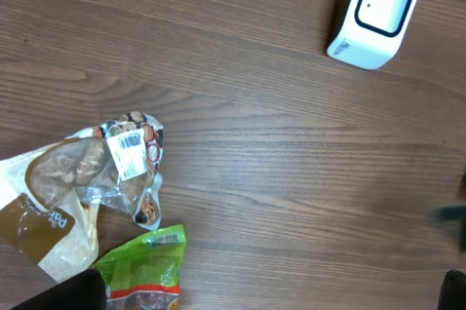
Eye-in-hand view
gripper tip distance to the packet at (33, 195): 34.4 centimetres
